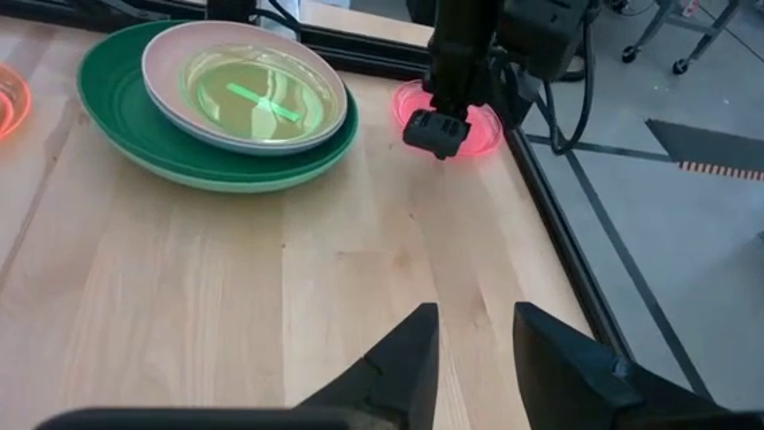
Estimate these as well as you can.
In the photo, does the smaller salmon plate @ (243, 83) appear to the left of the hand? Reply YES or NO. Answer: YES
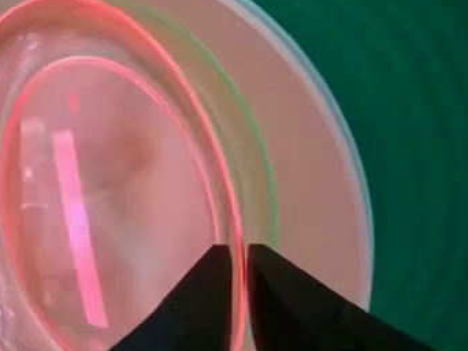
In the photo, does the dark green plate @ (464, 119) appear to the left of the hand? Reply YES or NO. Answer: NO
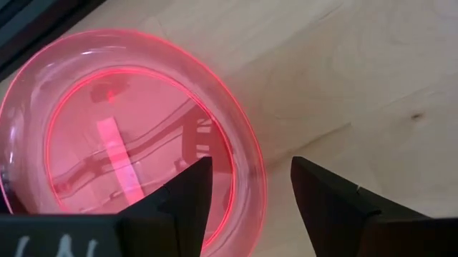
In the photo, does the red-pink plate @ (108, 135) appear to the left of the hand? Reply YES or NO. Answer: YES
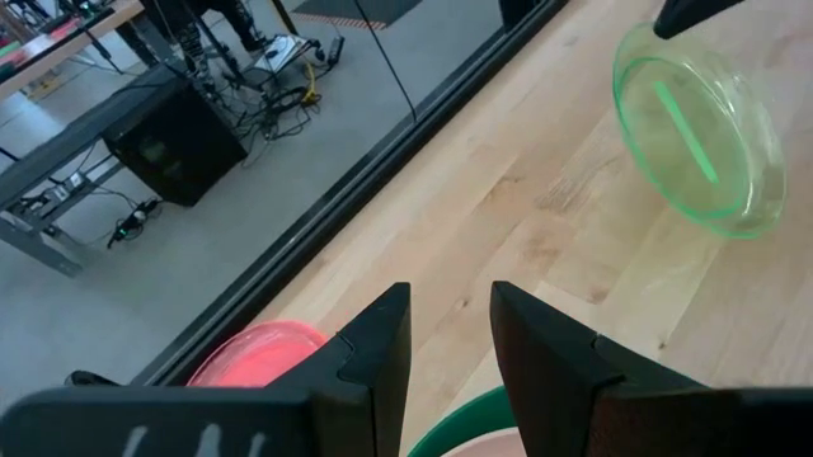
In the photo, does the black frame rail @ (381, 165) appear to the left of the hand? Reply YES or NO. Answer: YES
